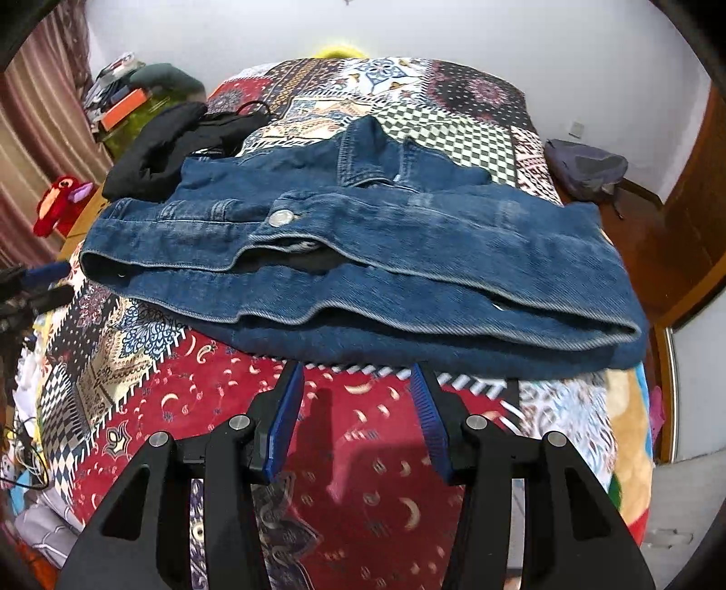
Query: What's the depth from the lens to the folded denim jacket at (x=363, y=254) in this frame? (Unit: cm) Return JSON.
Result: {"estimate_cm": 15.1}
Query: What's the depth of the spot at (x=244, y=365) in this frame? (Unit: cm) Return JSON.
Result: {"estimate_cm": 18.1}
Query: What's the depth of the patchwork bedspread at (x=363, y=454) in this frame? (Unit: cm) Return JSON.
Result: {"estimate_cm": 11.1}
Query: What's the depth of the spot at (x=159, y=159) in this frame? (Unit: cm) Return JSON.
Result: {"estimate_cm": 31.6}
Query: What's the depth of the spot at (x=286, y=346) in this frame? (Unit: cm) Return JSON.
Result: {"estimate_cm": 17.1}
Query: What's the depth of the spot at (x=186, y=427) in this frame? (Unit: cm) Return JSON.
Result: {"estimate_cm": 14.1}
